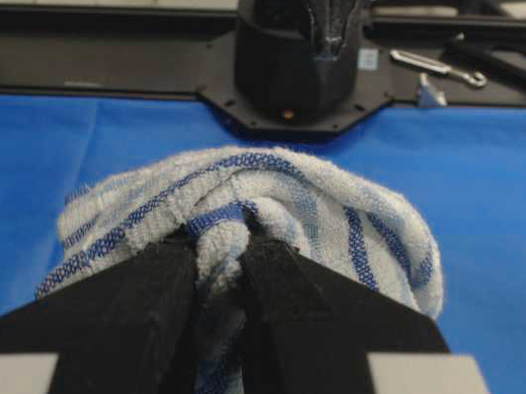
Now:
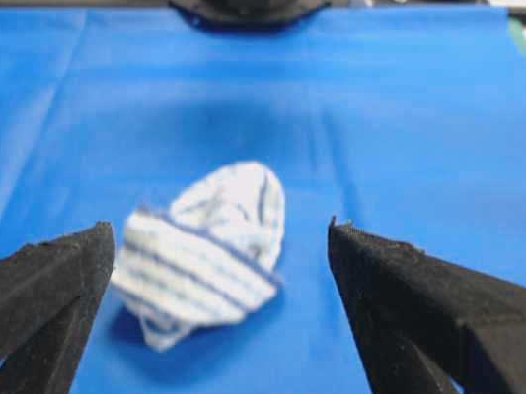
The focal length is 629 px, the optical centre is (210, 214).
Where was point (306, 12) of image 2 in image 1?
[364, 114]
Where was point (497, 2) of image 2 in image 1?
out of view
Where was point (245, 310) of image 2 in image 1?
out of view
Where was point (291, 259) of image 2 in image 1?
out of view
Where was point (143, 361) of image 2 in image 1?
out of view
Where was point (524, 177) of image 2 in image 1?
out of view
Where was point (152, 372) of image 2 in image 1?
out of view
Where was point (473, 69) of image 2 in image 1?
out of view
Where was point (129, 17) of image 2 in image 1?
[149, 111]
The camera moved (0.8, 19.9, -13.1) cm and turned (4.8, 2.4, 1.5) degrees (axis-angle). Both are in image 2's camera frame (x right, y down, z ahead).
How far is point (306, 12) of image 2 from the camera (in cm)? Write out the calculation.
Same point in image 1: (364, 114)
Lens distortion: small
Corrected for the turn = (364, 114) rotated by (-4.8, -2.4, -1.5) degrees = (333, 165)
Shift in y = 165 − 12 = 153 px
Pixels from centre = 165 − 214 = -49 px
Depth = (focal length × move down − pixels from centre × move ahead) ÷ shift = (629 × 19.9 − (-49) × (-13.1)) ÷ 153 = (12517.1 − 641.9) ÷ 153 = 11875.2 ÷ 153 = 77.6 cm
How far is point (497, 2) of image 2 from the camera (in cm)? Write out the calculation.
Same point in image 1: out of view, so can't triangulate
Estimated depth ≈ 83.9 cm
